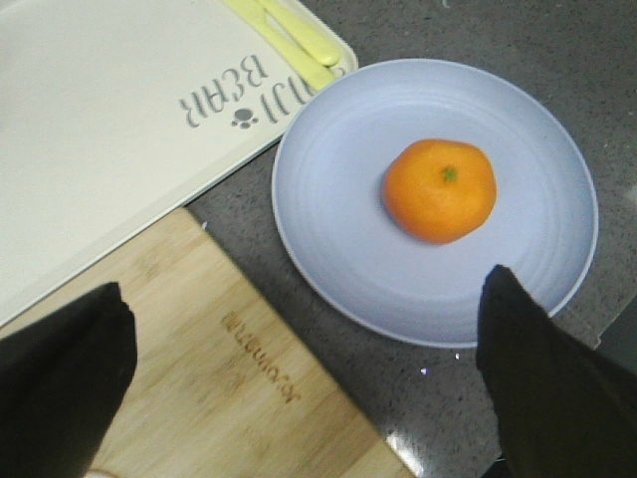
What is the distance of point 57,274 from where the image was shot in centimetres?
33.1

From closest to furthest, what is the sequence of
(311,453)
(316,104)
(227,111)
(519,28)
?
(311,453) < (316,104) < (227,111) < (519,28)

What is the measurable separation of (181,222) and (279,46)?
17.8 centimetres

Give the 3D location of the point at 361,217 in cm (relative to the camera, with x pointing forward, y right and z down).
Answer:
(35.0, 3.1, 0.0)

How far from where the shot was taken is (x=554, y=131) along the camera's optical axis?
0.359m

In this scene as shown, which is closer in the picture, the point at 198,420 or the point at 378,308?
the point at 198,420

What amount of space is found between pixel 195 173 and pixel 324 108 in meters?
0.109

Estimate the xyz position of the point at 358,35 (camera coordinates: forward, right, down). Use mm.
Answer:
(424, 34, -157)

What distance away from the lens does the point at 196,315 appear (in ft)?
1.036

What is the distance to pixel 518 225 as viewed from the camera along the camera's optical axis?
1.147 feet

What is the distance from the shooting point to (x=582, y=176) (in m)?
0.343

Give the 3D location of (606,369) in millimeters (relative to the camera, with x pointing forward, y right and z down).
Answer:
(72, 42, 22)

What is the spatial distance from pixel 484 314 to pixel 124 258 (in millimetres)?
281

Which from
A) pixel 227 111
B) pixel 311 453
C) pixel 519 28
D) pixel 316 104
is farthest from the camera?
pixel 519 28

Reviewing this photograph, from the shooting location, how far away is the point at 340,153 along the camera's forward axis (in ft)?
1.208

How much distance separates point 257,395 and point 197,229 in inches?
4.59

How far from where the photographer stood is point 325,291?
1.015 ft

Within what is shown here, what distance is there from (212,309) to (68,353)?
244 millimetres

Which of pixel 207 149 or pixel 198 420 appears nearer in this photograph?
pixel 198 420

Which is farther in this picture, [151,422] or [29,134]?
[29,134]

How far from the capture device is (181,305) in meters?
0.318

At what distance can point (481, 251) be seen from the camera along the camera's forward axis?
342mm

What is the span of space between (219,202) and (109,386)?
27.5 cm
